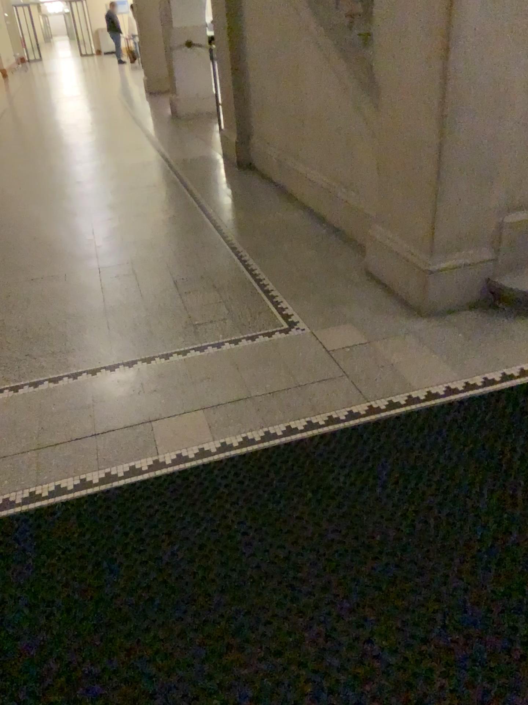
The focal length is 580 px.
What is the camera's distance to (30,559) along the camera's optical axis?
165cm

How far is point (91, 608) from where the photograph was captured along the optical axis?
4.90 ft

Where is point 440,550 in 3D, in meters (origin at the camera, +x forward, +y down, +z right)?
(1.57, 0.55, 0.48)

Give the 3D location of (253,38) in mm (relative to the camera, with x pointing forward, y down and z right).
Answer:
(4758, -2502, -80)

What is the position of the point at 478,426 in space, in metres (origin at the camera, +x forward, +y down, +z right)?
(1.99, 0.28, 0.74)

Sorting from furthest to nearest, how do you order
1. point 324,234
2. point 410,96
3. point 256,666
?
point 324,234
point 410,96
point 256,666

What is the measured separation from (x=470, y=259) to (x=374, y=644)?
1.82m

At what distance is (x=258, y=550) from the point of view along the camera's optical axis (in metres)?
1.61

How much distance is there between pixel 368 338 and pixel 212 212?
216 cm

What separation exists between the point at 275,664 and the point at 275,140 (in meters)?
4.13

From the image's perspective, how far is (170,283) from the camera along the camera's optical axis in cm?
325

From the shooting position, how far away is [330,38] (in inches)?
132

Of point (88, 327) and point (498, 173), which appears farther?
point (88, 327)

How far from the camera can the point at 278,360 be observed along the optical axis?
8.09 ft

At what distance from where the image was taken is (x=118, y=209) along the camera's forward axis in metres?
4.54

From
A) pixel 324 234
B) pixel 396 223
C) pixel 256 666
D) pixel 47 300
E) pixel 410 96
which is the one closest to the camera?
pixel 256 666

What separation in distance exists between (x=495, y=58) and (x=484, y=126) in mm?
253

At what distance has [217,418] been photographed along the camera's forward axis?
2.15 m

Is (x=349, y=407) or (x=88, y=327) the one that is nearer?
(x=349, y=407)

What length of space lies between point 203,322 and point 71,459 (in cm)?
103

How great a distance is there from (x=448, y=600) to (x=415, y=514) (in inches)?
11.0

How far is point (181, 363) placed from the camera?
98.5 inches

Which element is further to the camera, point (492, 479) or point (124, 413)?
point (124, 413)
